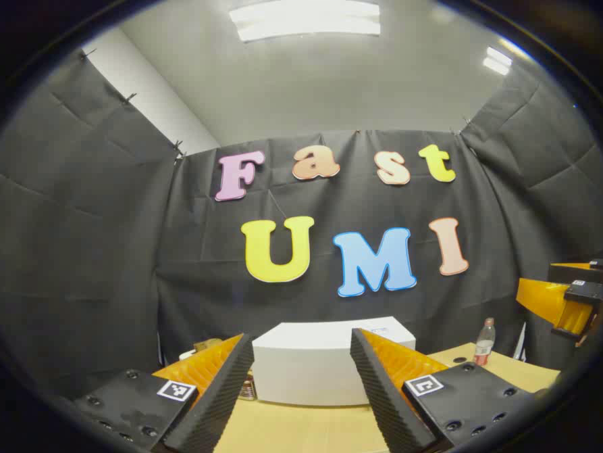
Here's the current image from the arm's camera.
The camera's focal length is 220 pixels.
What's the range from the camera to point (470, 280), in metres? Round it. 0.78 metres.
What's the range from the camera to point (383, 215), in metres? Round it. 1.00 metres.
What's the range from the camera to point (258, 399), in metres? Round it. 0.43 metres.
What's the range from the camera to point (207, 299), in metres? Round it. 0.90 metres.
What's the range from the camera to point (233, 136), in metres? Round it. 2.70 metres.
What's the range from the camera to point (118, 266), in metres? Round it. 0.69 metres.
